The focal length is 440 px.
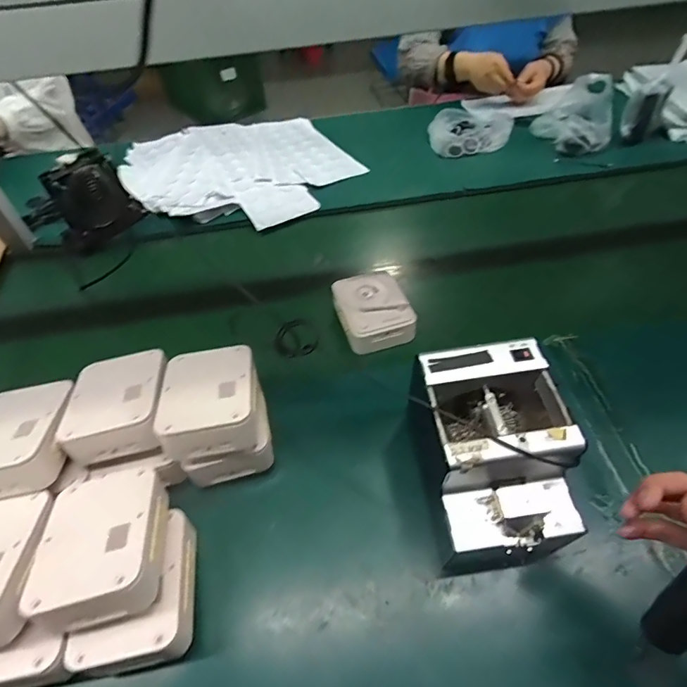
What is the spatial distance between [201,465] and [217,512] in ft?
0.218

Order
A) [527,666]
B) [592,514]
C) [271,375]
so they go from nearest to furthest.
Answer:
[527,666], [592,514], [271,375]

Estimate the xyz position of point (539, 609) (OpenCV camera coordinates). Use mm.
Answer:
(196, 266, 440)

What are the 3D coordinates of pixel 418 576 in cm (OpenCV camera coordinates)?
(7.9, 24.6, 46.6)

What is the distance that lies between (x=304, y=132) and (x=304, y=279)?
0.507 meters

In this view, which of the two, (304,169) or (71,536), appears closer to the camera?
(71,536)

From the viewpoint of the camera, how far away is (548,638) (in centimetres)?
42.8

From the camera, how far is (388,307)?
0.646 m

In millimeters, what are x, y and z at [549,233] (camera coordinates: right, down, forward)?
(508, -272, 1086)

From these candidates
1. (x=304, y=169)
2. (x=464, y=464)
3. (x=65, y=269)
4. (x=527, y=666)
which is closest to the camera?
(x=464, y=464)

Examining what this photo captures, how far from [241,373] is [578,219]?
2.930 ft

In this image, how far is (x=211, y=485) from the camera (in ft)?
1.668

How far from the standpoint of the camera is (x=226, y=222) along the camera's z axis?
86.9cm

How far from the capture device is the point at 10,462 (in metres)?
0.420

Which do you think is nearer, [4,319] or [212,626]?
[212,626]

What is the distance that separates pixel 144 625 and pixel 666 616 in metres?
0.437

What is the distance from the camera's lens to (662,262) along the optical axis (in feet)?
2.771

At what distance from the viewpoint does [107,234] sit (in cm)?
84.9

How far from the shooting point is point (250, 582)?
472 millimetres

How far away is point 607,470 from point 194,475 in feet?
1.566

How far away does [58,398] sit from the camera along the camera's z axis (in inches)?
19.43

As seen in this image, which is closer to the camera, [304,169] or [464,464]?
[464,464]

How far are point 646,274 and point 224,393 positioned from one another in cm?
85.1
